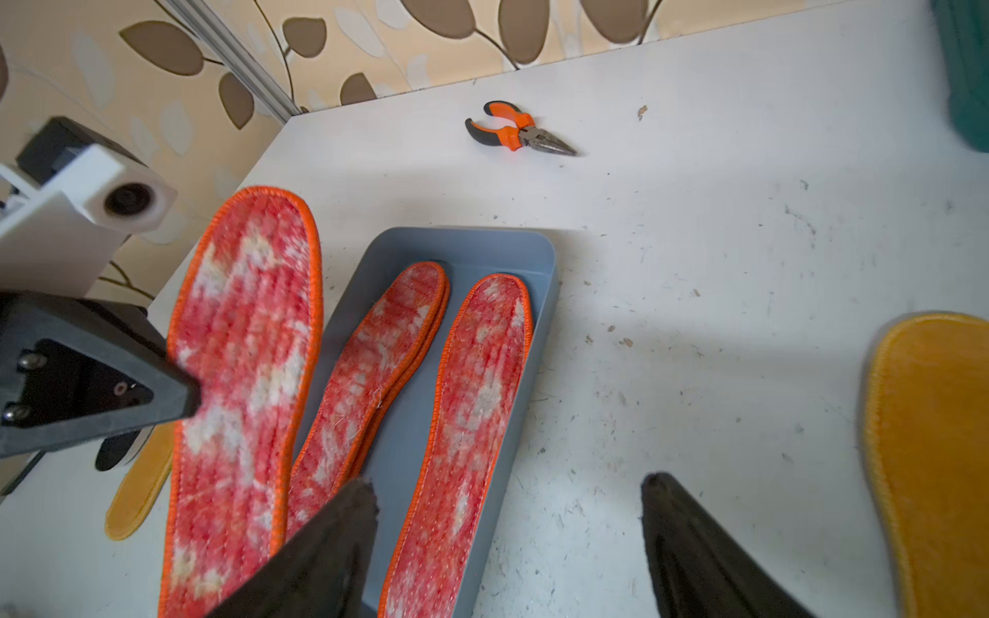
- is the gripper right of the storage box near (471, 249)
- Yep
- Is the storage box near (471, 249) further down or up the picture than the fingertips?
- Up
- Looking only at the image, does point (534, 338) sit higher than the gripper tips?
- Yep
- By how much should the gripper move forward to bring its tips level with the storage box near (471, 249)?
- 22.4 centimetres
